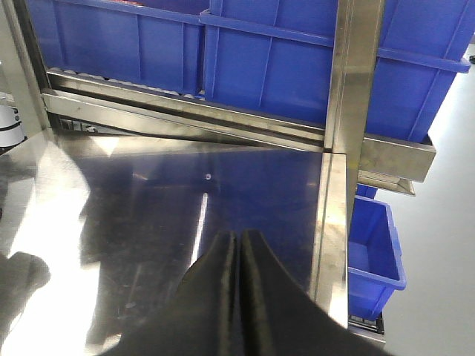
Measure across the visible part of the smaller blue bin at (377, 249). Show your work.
Actual size ≈ 38.6 cm
Endpoints: (377, 201), (377, 317)
Size in pixels = 317 - 201 = 116 px
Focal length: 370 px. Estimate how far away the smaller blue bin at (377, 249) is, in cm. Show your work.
Depth = focal length · actual size / size in pixels = 370 · 38.6 / 116 = 123.1 cm
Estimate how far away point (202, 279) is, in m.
0.086
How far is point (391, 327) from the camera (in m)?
1.269
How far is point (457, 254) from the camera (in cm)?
157.7
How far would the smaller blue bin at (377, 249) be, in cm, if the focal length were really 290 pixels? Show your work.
Depth = focal length · actual size / size in pixels = 290 · 38.6 / 116 = 96.5 cm
